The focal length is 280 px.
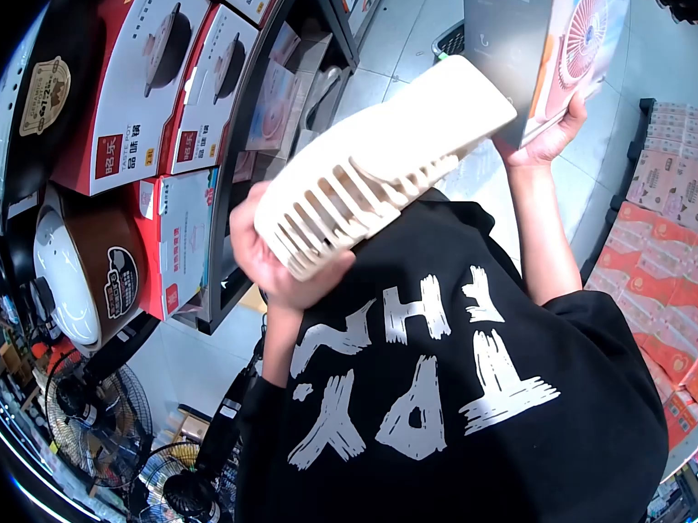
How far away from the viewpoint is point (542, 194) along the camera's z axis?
261 millimetres

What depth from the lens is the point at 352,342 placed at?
256mm

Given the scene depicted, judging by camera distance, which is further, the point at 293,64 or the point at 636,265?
the point at 636,265

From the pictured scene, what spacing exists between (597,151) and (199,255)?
1.900 metres

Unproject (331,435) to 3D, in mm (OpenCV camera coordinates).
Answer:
(-17, 128, 180)

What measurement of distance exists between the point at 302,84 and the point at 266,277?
0.667 metres

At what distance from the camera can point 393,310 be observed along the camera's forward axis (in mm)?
271

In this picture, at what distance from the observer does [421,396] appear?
0.189 metres

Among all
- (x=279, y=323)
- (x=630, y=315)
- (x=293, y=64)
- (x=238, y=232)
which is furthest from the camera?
(x=630, y=315)

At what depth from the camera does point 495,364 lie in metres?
0.179

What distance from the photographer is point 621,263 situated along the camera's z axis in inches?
36.50

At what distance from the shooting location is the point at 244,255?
21.2 cm

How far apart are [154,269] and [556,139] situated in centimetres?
54.3

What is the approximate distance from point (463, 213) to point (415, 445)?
40.4cm

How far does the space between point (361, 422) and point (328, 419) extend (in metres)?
0.028

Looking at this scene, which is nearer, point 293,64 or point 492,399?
point 492,399

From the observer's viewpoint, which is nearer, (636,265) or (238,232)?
(238,232)

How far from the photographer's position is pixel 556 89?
0.152 meters

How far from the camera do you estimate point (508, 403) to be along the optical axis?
149 mm

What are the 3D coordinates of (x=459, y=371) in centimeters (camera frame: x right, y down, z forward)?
(8.2, 8.4, 18.9)

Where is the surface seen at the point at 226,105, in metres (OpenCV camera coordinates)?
(-0.197, -0.237, 0.355)

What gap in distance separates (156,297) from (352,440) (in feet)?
1.203

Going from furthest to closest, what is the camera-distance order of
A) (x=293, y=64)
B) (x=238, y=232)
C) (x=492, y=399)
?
(x=293, y=64)
(x=238, y=232)
(x=492, y=399)
